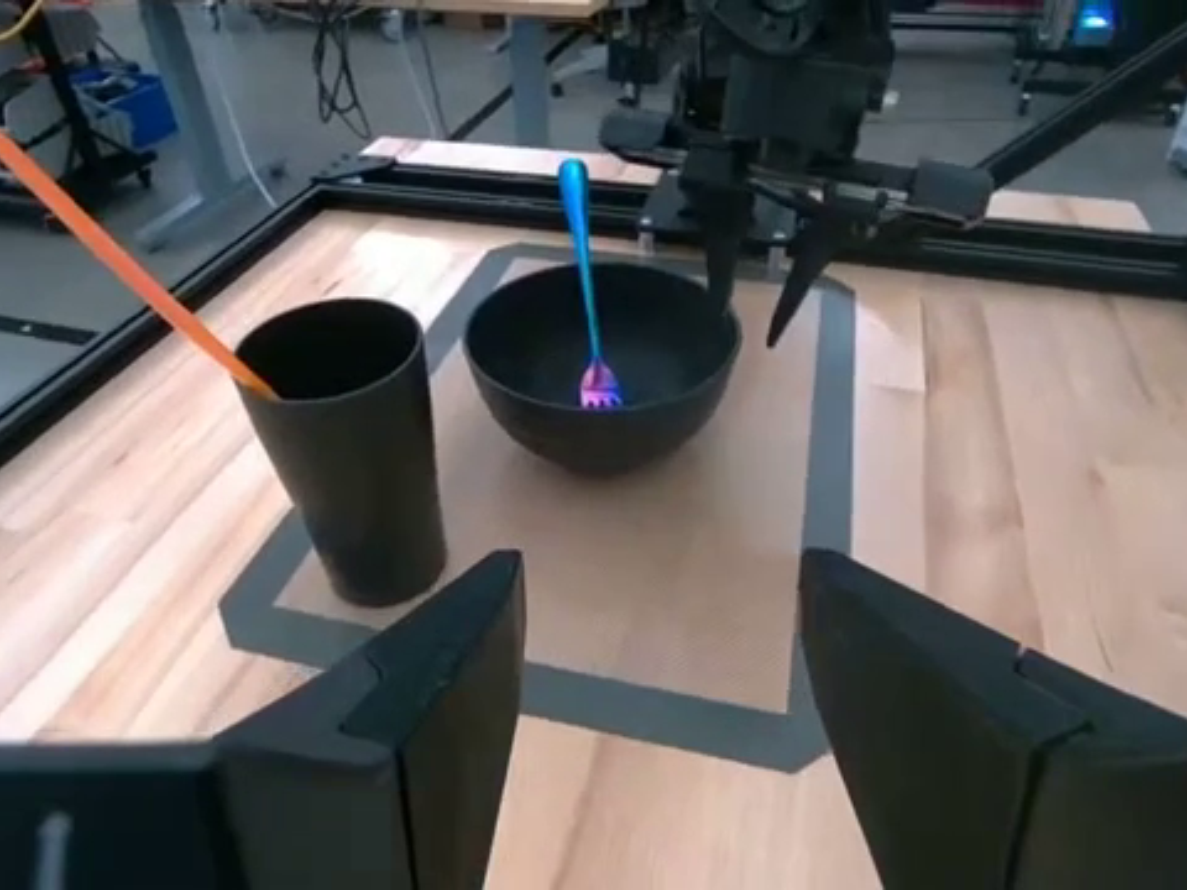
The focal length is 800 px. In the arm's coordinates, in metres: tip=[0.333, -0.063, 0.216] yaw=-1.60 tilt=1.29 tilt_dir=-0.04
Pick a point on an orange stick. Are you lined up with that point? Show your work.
Orange stick: pixel (70, 203)
Going straight down, the gripper lands: below the picture
Error right in the picture ≈ -0.167 m
Error up in the picture ≈ 0.157 m
Picture right, in the arm's axes = (cos(yaw), sin(yaw)) = (cos(-1.60), sin(-1.60)) = (-0.029, -1.000)
Picture up, in the arm's axes = (-sin(yaw), cos(yaw)) = (1.000, -0.029)
Move = error right × picture right + error up × picture up = -0.167 × (-0.029, -1.000) + 0.157 × (1.000, -0.029) = (0.162, 0.162) m
Goal = tip + move = (0.333, -0.063) + (0.162, 0.162) = (0.495, 0.099) m
Distance to move = √(0.162² + 0.162²) = 0.229 m
Lined up (within 0.02 m)? 0.229 ≥ 0.02, so no
